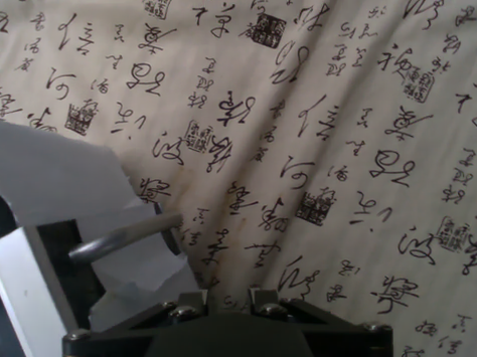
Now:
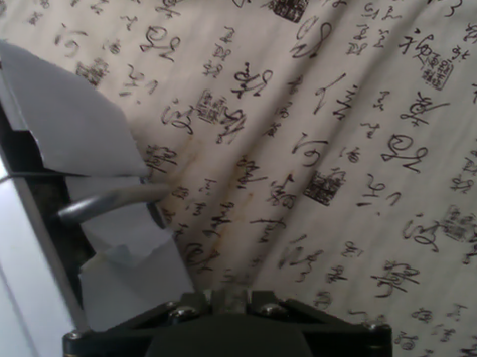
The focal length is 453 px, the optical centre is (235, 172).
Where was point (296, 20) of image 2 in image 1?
[274, 46]
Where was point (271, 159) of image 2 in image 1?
[261, 183]
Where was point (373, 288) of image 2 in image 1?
[374, 304]
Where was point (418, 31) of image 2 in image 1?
[396, 46]
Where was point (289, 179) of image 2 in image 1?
[279, 203]
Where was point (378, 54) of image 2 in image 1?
[357, 73]
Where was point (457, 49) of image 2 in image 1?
[437, 61]
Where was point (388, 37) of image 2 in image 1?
[366, 55]
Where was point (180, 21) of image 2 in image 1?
[163, 56]
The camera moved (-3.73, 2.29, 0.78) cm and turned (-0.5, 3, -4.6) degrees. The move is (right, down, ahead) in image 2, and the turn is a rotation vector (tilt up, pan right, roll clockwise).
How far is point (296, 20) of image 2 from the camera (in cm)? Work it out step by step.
In image 1: (274, 46)
Lens distortion: small
Without the rotation = (274, 46) rotated by (0.5, -3, 4.6) degrees = (260, 45)
Disparity in x = 260 - 296 = -36 px
Pixels from centre = 260 - 235 = 25 px
Depth = (focal length * move right - pixels from centre * move ahead) / disparity = (453 * (-3.73) - 25 * 0.78) / (-36) = (-1689.69 - 19.5) / (-36) = -1709.19 / (-36) = 47.5 cm
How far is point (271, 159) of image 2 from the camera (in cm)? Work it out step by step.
In image 1: (261, 183)
Lens distortion: small
Without the rotation = (261, 183) rotated by (0.5, -3, 4.6) degrees = (236, 180)
Disparity in x = 236 - 271 = -35 px
Pixels from centre = 236 - 235 = 1 px
Depth = (focal length * move right - pixels from centre * move ahead) / disparity = (453 * (-3.73) - 1 * 0.78) / (-35) = (-1689.69 - 0.78) / (-35) = -1690.47 / (-35) = 48.3 cm
